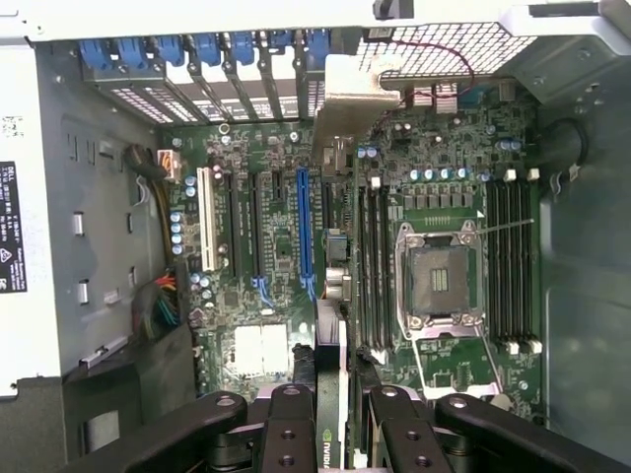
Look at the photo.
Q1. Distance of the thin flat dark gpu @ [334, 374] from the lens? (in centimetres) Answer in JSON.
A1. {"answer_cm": 13.2}

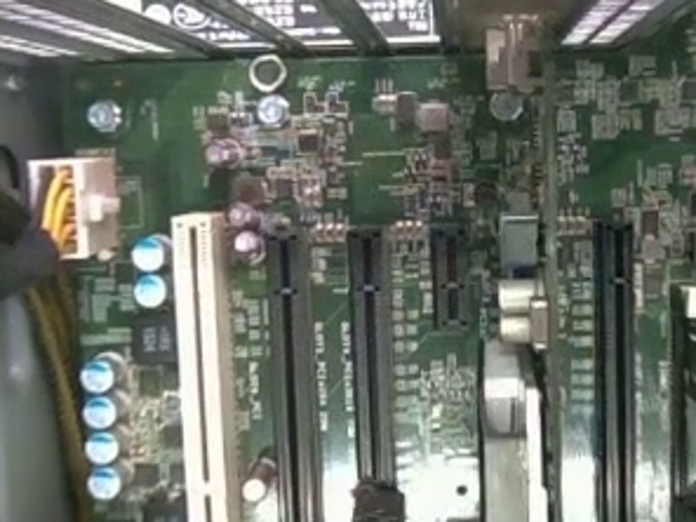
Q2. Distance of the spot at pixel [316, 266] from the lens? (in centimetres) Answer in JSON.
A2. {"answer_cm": 23.8}

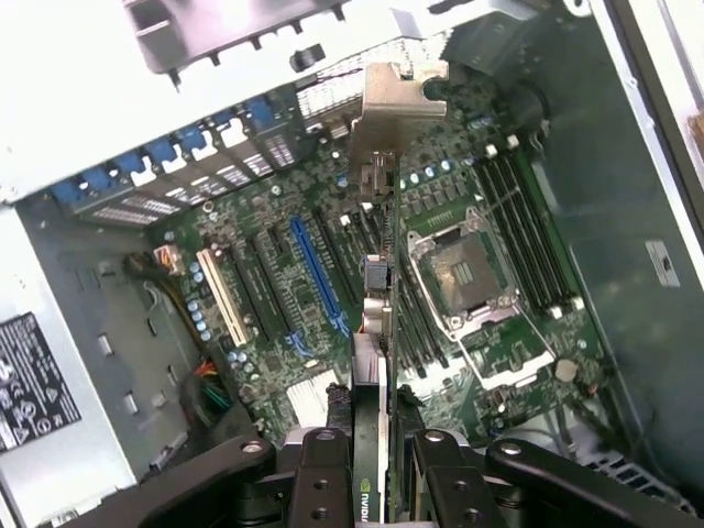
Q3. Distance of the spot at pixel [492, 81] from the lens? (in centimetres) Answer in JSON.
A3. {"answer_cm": 37.3}

